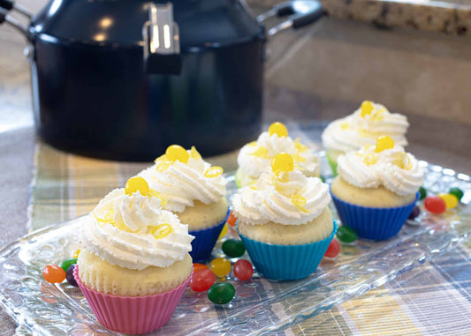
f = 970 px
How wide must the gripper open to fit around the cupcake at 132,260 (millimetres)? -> 68
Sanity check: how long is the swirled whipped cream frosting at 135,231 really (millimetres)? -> 63
